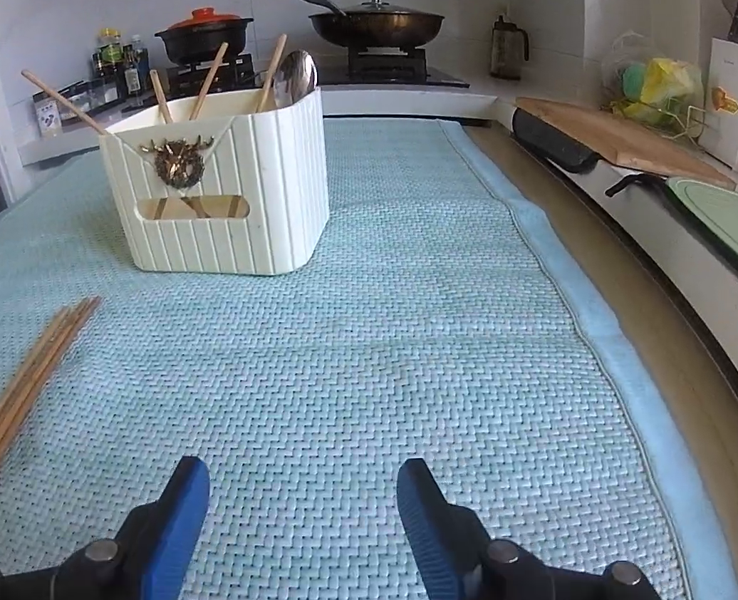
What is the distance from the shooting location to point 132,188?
287mm

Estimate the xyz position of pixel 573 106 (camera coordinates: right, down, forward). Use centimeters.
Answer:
(34.8, -32.5, 62.2)

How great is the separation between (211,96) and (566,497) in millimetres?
410

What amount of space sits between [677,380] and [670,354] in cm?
2.8

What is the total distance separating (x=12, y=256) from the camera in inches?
15.09

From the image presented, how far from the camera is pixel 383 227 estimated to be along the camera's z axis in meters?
0.397

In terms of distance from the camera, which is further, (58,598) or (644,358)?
(644,358)

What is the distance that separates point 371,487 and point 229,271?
0.677 ft

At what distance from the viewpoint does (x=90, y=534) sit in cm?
14.8

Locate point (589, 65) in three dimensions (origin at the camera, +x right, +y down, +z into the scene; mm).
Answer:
(491, -510, 761)

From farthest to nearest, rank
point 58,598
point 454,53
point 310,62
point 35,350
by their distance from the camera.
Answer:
point 454,53 > point 310,62 > point 35,350 > point 58,598

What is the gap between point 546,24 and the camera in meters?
0.885

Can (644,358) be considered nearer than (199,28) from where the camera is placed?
Yes

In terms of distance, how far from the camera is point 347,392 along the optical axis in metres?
0.231

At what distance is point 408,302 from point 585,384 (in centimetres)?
13.0

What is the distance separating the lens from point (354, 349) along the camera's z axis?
0.853ft

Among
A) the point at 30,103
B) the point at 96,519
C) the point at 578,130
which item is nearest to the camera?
the point at 96,519

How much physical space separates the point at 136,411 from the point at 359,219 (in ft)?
0.868

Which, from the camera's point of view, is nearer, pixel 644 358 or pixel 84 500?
pixel 84 500

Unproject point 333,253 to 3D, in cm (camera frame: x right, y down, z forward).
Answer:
(-2.8, -3.8, 35.2)

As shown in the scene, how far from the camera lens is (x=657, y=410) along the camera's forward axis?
220 millimetres

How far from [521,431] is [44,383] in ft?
0.947

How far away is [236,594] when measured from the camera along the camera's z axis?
0.136 m
